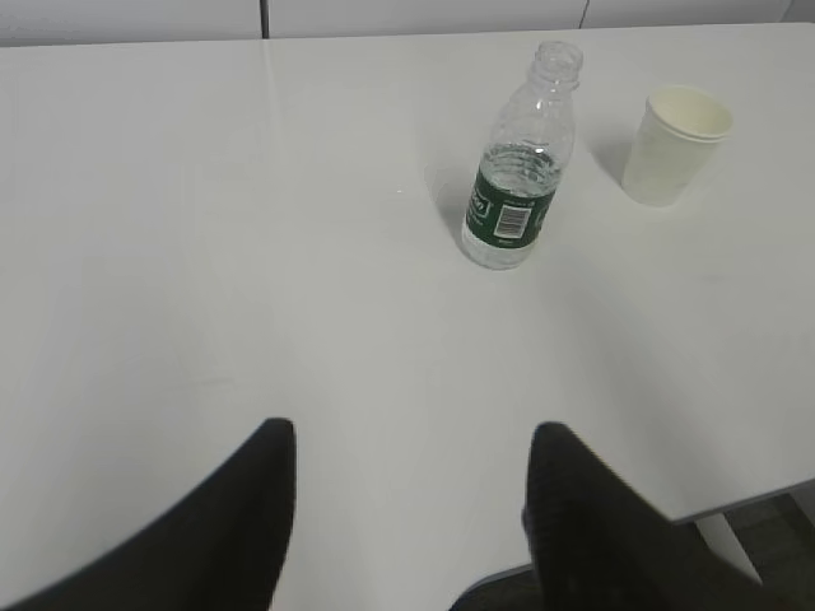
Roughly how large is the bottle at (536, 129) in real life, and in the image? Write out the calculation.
Real size ≈ 16.6 cm
Edge pixels: (481, 265), (571, 45)
Apparent size = √((571 − 481)² + (265 − 45)²) = 238 px
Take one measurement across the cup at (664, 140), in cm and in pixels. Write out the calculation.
Real size ≈ 5.8 cm
Edge pixels: (641, 123), (699, 167)
Apparent size = √((699 − 641)² + (167 − 123)²) = 73 px
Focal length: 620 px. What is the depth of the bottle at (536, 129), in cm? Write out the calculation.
Depth = focal length × real size ÷ apparent size = 620 × 16.6 ÷ 238 = 43.2 cm
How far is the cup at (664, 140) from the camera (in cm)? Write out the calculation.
Depth = focal length × real size ÷ apparent size = 620 × 5.8 ÷ 73 = 49.3 cm
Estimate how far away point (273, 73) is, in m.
0.633
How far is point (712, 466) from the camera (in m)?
0.388
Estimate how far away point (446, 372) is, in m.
0.414
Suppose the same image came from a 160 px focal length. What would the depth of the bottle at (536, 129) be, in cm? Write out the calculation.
Depth = focal length × real size ÷ apparent size = 160 × 16.6 ÷ 238 = 11.2 cm
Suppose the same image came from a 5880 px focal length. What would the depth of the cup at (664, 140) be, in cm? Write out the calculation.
Depth = focal length × real size ÷ apparent size = 5880 × 5.8 ÷ 73 = 467.2 cm
